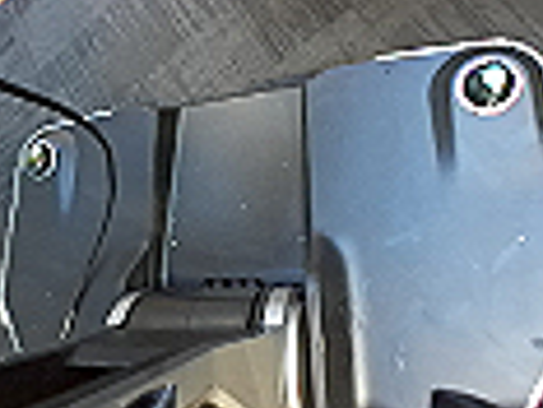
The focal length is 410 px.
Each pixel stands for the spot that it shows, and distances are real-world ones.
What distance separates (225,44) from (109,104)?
11.16 inches

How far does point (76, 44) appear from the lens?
899mm

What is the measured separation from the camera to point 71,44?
90.4cm

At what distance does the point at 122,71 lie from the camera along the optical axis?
2.797 ft

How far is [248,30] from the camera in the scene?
78.4 centimetres

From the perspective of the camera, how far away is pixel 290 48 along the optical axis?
2.485 feet

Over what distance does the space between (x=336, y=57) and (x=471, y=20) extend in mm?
215

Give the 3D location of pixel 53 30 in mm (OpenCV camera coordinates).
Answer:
(-516, -412, 925)

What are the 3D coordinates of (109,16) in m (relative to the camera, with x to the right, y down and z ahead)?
(-0.362, -0.419, 0.884)

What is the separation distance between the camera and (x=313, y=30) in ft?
2.46

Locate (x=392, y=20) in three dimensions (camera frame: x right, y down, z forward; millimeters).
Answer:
(205, -313, 715)

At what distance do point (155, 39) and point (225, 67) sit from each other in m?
0.18

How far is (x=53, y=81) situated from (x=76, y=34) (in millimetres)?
119

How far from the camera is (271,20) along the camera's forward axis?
774mm

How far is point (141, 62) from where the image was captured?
33.15 inches

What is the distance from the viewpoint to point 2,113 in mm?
918
